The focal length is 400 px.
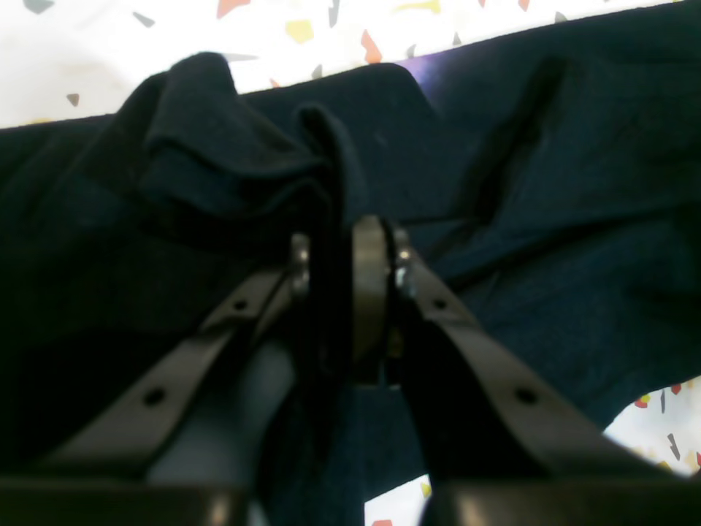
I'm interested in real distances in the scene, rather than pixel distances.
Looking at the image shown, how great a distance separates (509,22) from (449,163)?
9.7 cm

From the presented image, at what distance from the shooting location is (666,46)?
242mm

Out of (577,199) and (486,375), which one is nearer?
(486,375)

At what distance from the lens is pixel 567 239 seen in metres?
0.19

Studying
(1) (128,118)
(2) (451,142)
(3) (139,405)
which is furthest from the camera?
(2) (451,142)

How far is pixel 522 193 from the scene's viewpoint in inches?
7.15

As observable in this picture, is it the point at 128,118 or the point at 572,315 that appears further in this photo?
the point at 572,315

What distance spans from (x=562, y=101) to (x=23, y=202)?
0.765 feet

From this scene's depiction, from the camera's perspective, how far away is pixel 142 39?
0.15m

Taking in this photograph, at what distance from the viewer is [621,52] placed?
23.0 cm

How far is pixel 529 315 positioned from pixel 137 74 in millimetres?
195

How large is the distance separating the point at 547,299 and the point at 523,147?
2.85 inches

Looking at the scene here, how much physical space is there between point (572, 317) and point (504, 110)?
10.7 cm

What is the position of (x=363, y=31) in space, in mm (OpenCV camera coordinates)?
(6, -106, 182)

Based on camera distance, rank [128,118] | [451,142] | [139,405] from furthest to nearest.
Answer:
[451,142] > [128,118] > [139,405]

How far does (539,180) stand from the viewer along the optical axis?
0.19 meters

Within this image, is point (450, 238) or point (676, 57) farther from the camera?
point (676, 57)

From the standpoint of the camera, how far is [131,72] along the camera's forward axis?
0.490ft

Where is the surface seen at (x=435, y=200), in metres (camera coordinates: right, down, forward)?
(0.037, -0.028, 0.176)

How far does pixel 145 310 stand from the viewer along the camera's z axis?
0.436 ft

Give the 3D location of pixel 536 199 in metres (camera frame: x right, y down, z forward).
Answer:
(0.087, -0.030, 0.186)

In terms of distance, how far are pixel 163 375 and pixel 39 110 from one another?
0.13 metres

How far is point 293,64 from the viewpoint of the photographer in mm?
172
